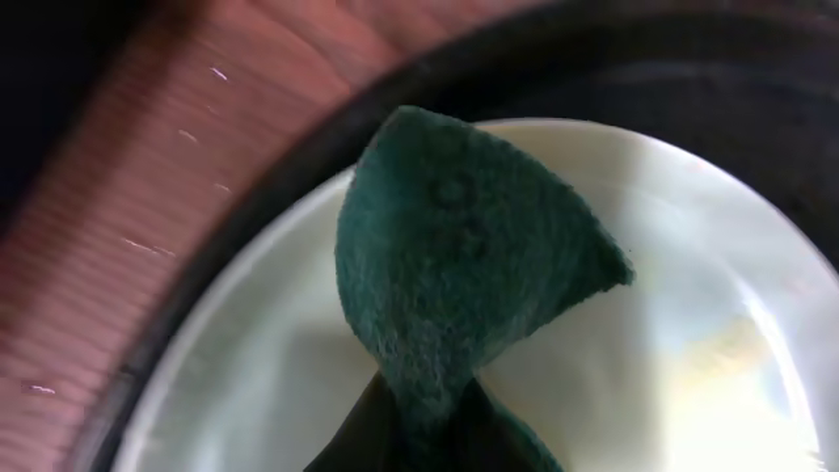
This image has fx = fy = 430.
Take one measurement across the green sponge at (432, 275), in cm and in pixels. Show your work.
Physical span: about 4.7 cm
Edges: (364, 343), (543, 167)
Span in the image = sqrt((543 - 364)^2 + (343 - 167)^2) = 251 px
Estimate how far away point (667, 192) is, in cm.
12.0
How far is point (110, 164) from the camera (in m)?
0.10
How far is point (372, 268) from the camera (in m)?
0.07
